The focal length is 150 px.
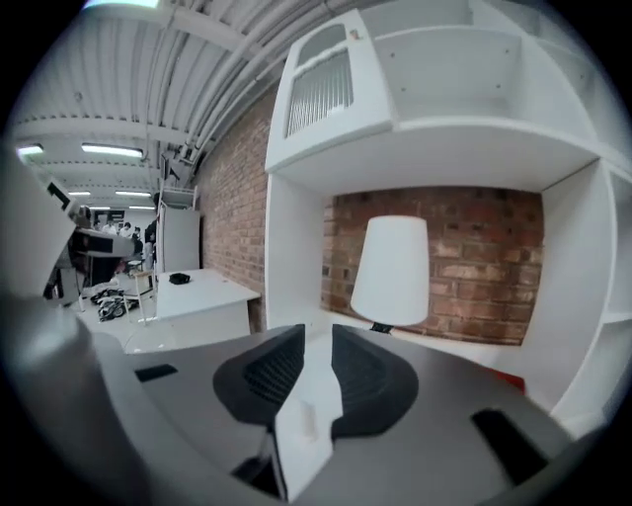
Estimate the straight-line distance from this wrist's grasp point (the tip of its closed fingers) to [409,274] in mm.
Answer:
195

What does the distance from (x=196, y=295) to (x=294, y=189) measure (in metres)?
0.959

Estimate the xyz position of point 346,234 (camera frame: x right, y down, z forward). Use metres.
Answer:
(0.108, -0.072, 0.572)

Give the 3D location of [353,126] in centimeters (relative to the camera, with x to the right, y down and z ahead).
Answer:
(5.6, -20.4, 19.4)

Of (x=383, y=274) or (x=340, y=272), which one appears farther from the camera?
(x=340, y=272)

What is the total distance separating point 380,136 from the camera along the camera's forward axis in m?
0.196

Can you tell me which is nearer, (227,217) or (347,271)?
(347,271)

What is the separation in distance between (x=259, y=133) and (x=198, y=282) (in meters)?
1.325

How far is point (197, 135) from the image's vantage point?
4.894 feet

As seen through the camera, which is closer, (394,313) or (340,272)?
(394,313)

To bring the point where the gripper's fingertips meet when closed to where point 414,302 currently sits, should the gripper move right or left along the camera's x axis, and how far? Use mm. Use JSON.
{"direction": "right", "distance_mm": 165}

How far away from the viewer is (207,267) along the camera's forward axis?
1.725 meters

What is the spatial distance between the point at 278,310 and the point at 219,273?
140.5 centimetres

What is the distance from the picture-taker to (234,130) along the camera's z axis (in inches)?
50.72

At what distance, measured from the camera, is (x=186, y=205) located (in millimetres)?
2463

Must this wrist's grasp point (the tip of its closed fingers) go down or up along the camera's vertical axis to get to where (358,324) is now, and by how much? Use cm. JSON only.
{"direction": "down", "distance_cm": 18.9}

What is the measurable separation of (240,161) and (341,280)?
1.327m

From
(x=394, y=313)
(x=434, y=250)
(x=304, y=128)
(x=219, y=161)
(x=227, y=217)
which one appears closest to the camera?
(x=394, y=313)

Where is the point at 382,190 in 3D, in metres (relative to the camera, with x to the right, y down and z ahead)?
(0.226, -0.221, 0.478)

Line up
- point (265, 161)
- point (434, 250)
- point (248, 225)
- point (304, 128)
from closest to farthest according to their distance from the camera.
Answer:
point (304, 128) < point (434, 250) < point (265, 161) < point (248, 225)

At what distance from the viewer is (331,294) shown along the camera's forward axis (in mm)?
625

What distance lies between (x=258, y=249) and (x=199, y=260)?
6.054ft

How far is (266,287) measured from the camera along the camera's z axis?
14.66 inches

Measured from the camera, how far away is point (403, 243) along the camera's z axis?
0.752 ft

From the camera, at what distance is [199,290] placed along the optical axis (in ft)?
2.972

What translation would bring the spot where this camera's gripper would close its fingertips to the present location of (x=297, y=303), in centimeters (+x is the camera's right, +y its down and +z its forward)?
(-5.9, 11.0, 35.7)

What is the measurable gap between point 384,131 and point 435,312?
0.514 m
